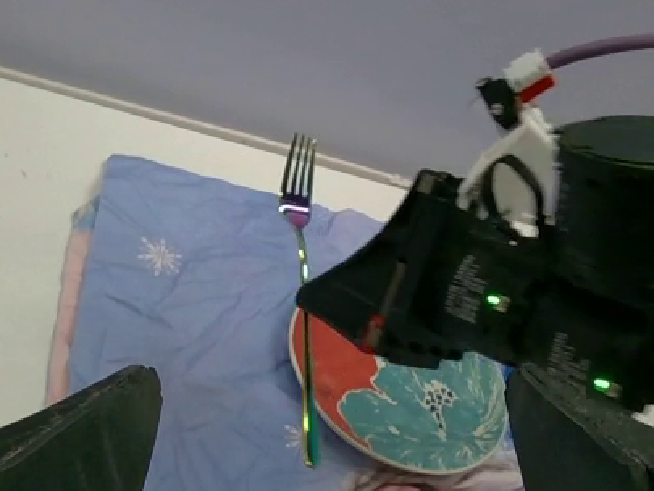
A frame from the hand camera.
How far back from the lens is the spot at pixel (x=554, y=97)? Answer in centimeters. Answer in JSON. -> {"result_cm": 78.0}
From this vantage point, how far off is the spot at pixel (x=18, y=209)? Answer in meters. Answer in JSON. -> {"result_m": 0.544}
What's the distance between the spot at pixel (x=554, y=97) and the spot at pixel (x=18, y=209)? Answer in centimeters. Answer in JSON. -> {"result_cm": 60.7}
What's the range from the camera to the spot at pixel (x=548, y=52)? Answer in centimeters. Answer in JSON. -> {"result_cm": 73.5}
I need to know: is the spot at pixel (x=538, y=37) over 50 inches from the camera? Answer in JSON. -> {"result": false}
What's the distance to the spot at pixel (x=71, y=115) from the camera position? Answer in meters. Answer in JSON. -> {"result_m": 0.662}
